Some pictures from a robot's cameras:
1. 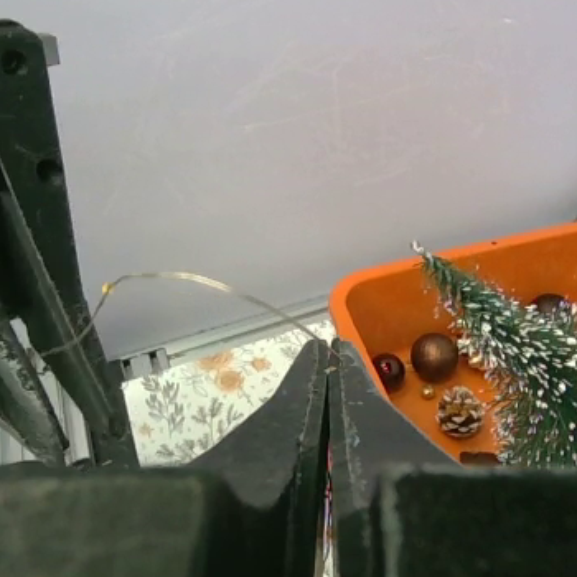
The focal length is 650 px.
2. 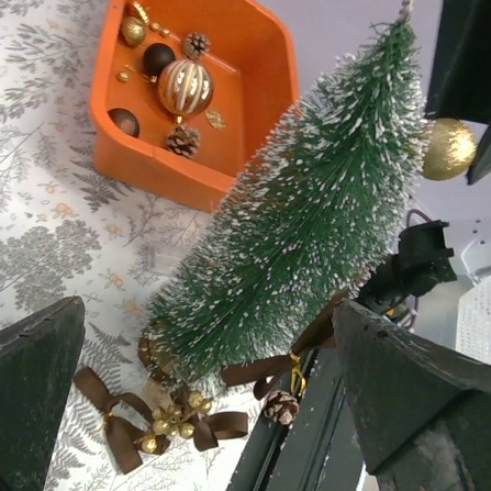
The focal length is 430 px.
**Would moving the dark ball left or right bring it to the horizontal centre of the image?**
right

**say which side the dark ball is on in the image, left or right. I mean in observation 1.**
right

